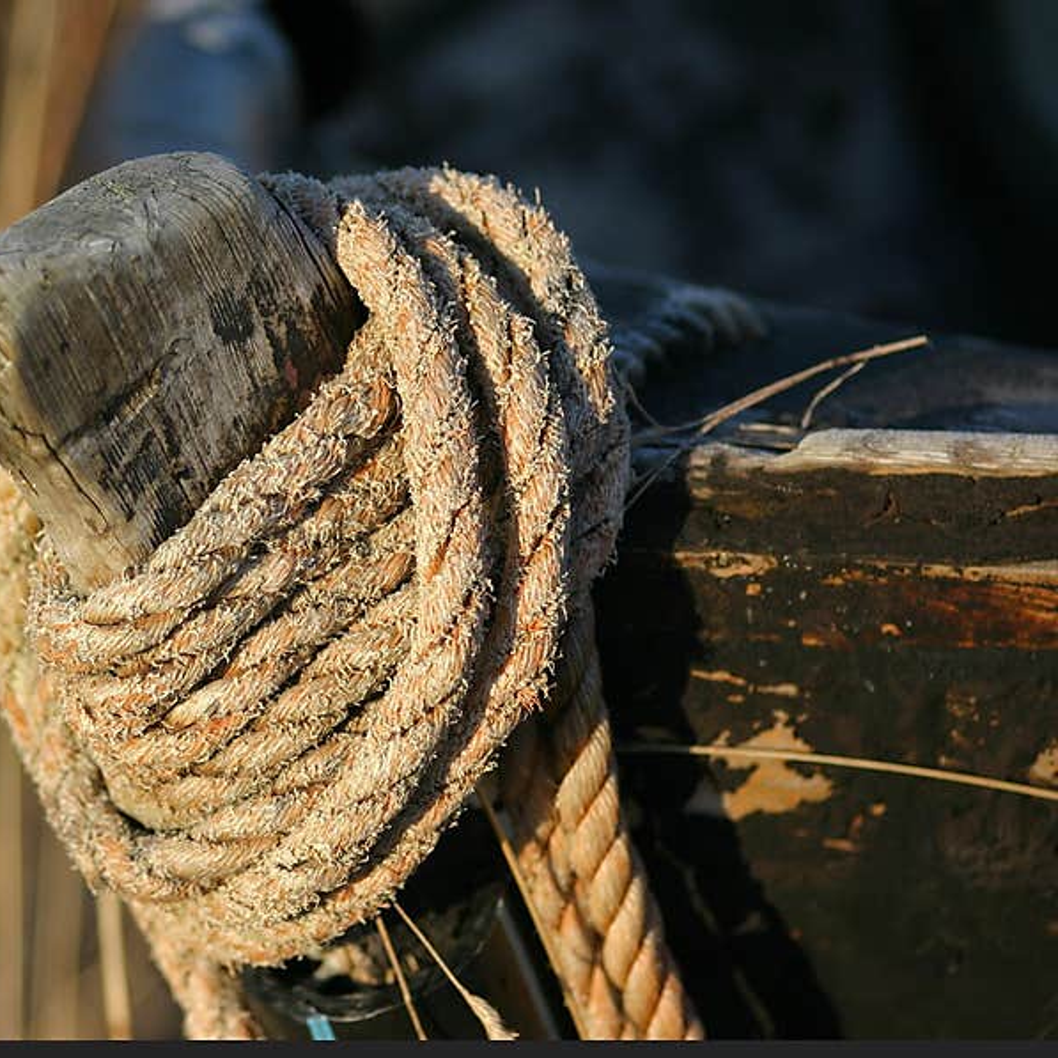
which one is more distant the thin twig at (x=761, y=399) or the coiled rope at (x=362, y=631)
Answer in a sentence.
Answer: Given the thin twig at (x=761, y=399) and the coiled rope at (x=362, y=631), the farther one from the lens is the thin twig.
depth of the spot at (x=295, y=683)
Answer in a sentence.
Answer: The image puts the spot at (x=295, y=683) at a depth of 73.1 centimeters.
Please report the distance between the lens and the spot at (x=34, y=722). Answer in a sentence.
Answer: As far as I can tell, the spot at (x=34, y=722) is 80.7 centimeters from the camera.
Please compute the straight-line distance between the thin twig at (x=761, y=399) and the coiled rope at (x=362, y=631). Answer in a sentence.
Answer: The distance of the thin twig at (x=761, y=399) from the coiled rope at (x=362, y=631) is about 20.6 centimeters.
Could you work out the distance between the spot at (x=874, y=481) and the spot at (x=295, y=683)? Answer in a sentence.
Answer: From the spot at (x=874, y=481) to the spot at (x=295, y=683) it is 18.7 centimeters.
